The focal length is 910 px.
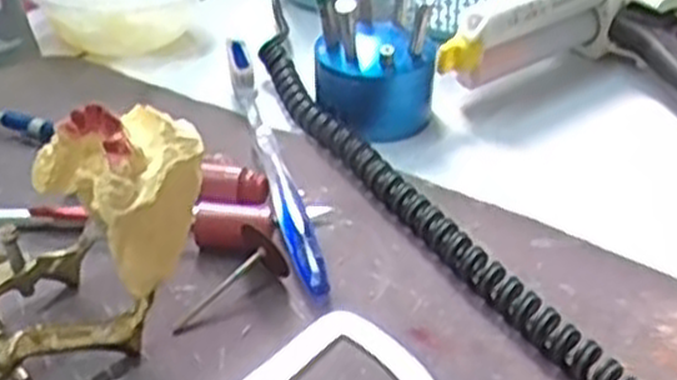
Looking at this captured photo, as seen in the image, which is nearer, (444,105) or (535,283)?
(535,283)

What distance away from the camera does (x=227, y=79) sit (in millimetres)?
468

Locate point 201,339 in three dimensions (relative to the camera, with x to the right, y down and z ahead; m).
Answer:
(-0.048, 0.053, 0.323)

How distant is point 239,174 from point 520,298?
0.127 m

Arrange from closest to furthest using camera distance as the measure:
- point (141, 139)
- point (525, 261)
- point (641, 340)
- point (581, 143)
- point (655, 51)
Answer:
point (141, 139)
point (641, 340)
point (525, 261)
point (655, 51)
point (581, 143)

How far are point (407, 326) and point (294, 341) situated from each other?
42mm

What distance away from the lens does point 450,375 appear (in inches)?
12.18

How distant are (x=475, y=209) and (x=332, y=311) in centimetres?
8.9

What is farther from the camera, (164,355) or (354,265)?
(354,265)

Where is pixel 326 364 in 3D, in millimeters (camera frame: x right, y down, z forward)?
(-4, 60, 312)

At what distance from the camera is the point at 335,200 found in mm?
393

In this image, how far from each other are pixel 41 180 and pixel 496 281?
0.544 ft

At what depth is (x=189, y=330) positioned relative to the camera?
12.90 inches

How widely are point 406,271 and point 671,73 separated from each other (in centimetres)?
19.9

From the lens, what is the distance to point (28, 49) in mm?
508

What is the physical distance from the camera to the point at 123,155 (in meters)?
0.284

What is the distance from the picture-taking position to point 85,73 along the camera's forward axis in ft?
1.595

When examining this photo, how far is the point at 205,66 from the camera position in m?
0.481

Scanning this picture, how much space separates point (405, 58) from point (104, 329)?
20.0 cm

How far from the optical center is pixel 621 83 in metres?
0.495

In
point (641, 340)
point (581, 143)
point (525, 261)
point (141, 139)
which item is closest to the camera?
point (141, 139)

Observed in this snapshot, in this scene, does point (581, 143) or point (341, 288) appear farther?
point (581, 143)

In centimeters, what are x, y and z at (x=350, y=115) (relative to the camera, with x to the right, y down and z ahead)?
(0.6, -3.6, 43.6)
